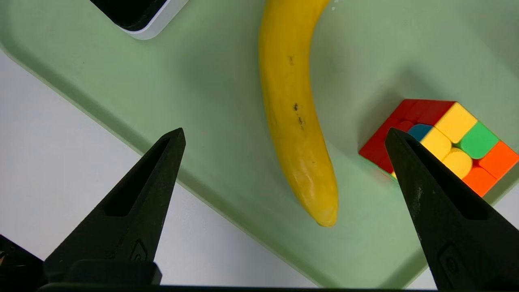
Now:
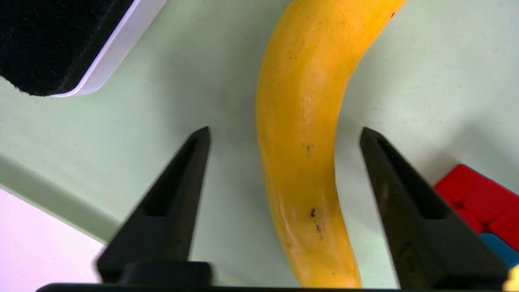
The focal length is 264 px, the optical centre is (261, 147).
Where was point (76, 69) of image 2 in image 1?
[150, 11]
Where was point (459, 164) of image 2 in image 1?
[403, 99]
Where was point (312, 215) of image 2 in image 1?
[295, 109]
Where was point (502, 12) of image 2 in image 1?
out of view
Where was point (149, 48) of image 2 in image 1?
[189, 13]
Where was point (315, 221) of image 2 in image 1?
[297, 114]
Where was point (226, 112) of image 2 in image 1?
[237, 58]
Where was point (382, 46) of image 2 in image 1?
[340, 14]
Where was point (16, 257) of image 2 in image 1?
[71, 175]
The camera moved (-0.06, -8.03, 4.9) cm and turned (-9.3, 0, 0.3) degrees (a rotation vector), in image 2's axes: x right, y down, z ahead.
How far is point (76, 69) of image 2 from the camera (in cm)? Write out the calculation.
Same point in image 1: (150, 11)
Lens distortion: small
Corrected for the turn = (150, 11) rotated by (9.3, 0, -0.3) degrees = (137, -48)
Shift in y = -48 − 69 = -117 px
Pixels from centre = -48 − 147 = -195 px
Depth = (focal length × move down − pixels from centre × move ahead) ÷ shift = (264 × (-8.03) − (-195) × 4.9) ÷ (-117) = (-2119.92 − (-955.5)) ÷ (-117) = -1164.42 ÷ (-117) = 10.0 cm
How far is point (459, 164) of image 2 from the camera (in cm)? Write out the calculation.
Same point in image 1: (403, 99)
Lens distortion: small
Corrected for the turn = (403, 99) rotated by (9.3, 0, -0.3) degrees = (409, 52)
Shift in y = 52 − 164 = -112 px
Pixels from centre = 52 − 147 = -95 px
Depth = (focal length × move down − pixels from centre × move ahead) ÷ shift = (264 × (-8.03) − (-95) × 4.9) ÷ (-112) = (-2119.92 − (-465.5)) ÷ (-112) = -1654.42 ÷ (-112) = 14.8 cm
